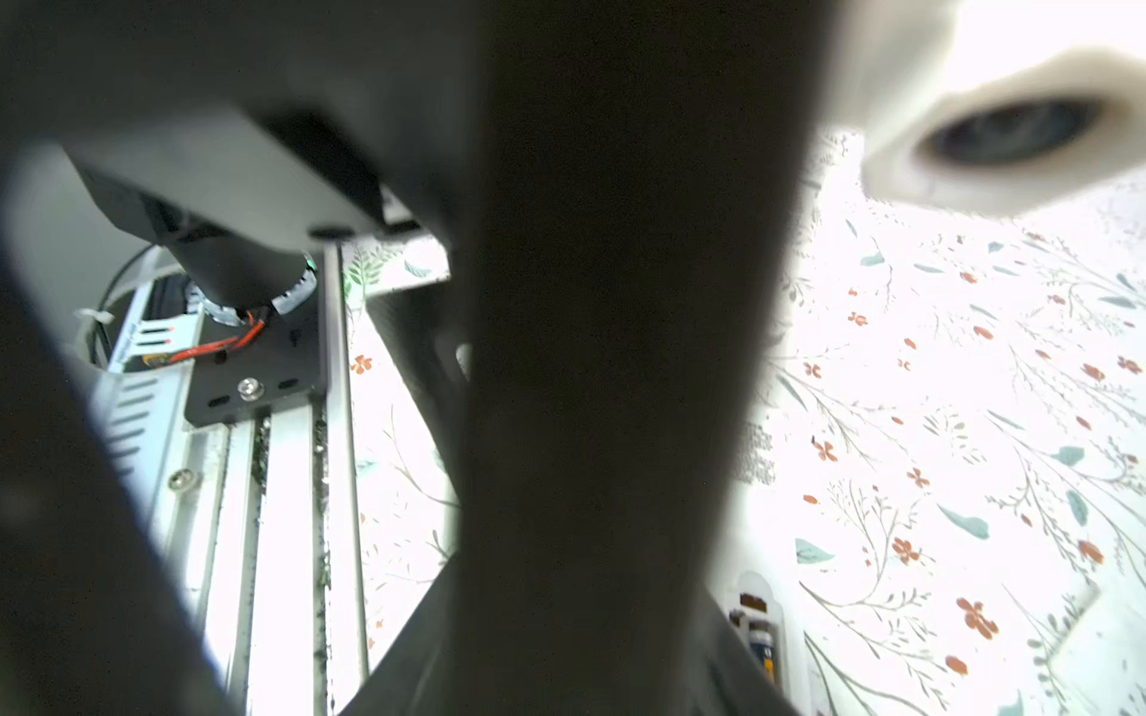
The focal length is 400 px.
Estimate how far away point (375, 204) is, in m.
0.071
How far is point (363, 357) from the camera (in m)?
0.266
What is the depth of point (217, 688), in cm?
16.1
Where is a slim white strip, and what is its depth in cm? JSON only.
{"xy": [284, 690], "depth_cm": 16.2}
